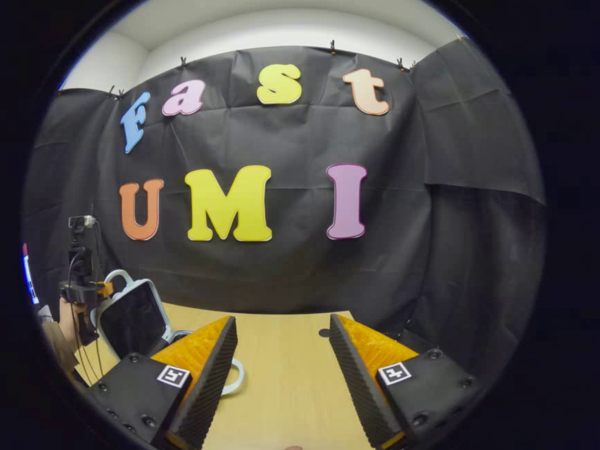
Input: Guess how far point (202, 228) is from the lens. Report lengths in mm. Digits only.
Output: 835
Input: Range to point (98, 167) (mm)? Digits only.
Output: 826
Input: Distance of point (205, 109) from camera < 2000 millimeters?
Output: Yes
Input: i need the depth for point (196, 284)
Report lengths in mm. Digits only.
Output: 875
